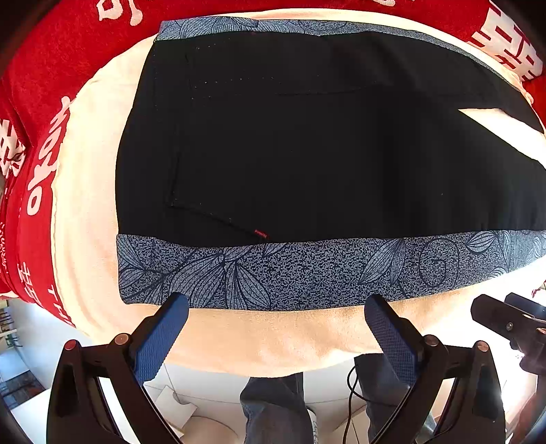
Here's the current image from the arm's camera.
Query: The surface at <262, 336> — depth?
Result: Approximately 0.202 meters.
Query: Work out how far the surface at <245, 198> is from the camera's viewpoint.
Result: The camera is 0.186 meters from the surface at <245, 198>.
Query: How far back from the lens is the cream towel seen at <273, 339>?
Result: The cream towel seen at <273, 339> sits about 0.202 meters away.
